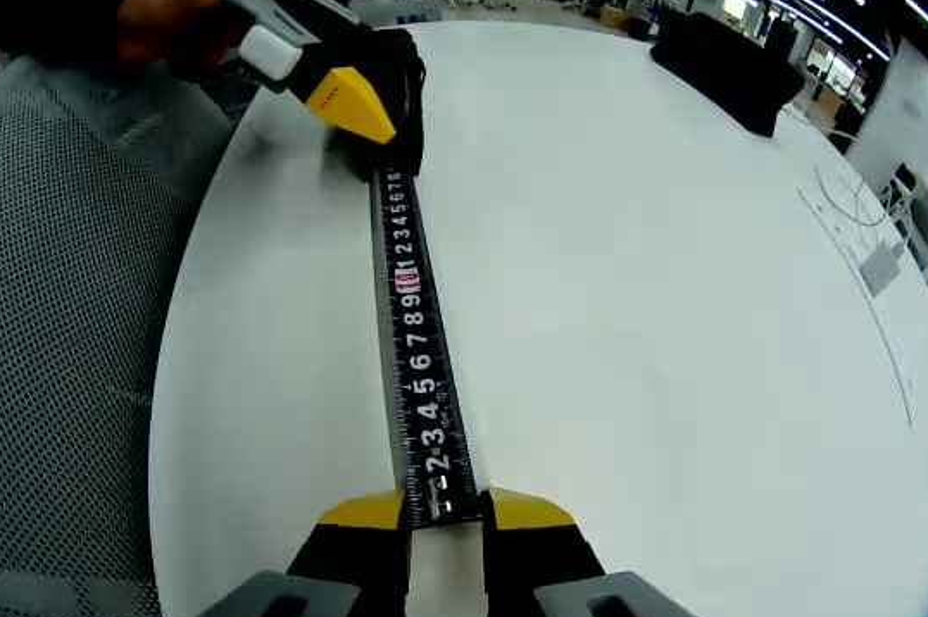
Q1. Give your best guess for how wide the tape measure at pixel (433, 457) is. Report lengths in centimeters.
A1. 2.5cm.

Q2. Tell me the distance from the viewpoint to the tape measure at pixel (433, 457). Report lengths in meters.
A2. 0.122m.

